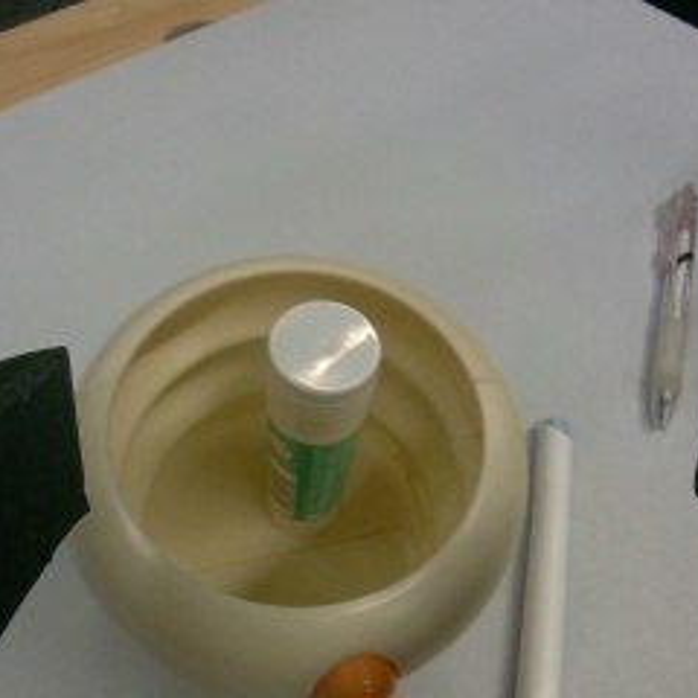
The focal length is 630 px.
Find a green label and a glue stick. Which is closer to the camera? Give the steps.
Green label: at (309, 463), depth ~ 16.7 cm
Glue stick: at (321, 338), depth ~ 14.3 cm
Comparison: 14.3 < 16.7
Closer: glue stick
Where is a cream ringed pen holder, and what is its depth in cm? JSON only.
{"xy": [248, 603], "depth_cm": 11.1}
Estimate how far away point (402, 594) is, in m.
0.11
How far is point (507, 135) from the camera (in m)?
0.34
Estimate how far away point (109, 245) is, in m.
0.28
